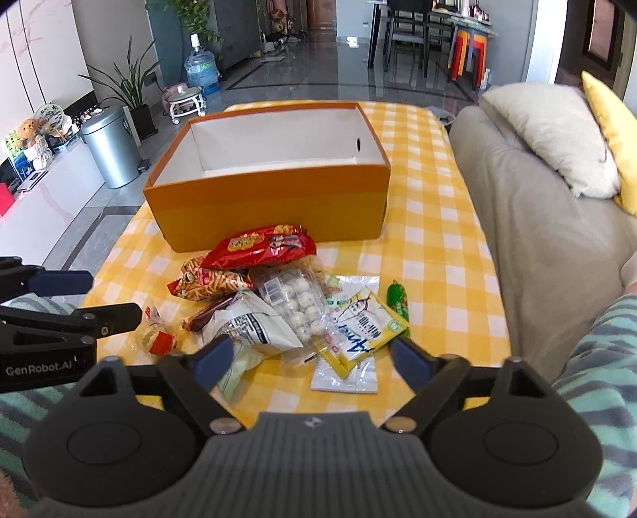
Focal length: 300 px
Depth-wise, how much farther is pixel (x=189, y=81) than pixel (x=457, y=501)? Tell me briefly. Close to 1.96 m.
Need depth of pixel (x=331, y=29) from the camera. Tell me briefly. Looks like 4.13 m.
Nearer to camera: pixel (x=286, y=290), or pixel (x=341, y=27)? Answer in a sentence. Pixel (x=286, y=290) is closest.
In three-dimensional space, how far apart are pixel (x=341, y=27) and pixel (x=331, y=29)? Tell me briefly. About 0.88 m, straight-line.
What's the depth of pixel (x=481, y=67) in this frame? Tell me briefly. 1.93 m.
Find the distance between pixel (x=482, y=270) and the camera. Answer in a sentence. Its depth is about 0.36 m.
